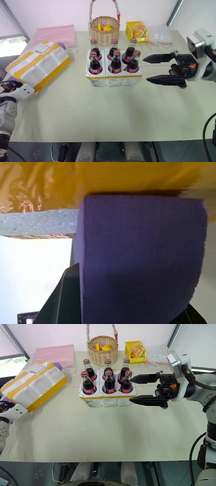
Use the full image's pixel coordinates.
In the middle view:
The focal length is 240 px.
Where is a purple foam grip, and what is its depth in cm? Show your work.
Location: (139, 274)
Edges: (80, 280), (198, 280)
Span in pixels = 198 - 80 = 118 px
Actual span ≈ 2.9 cm
Depth = focal length × actual span / span in pixels = 240 × 2.9 / 118 = 5.9 cm
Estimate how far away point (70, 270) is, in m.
0.079
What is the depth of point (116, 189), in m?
0.056
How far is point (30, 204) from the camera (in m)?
0.066
